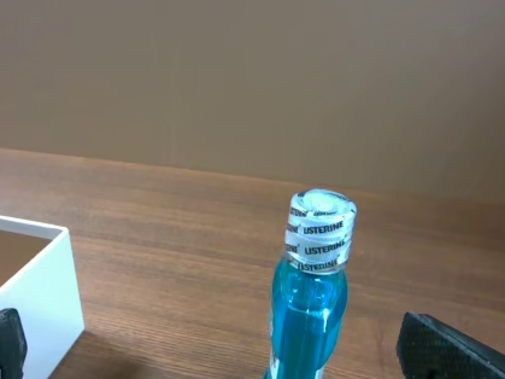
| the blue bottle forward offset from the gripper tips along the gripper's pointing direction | 3 in |
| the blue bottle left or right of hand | right |
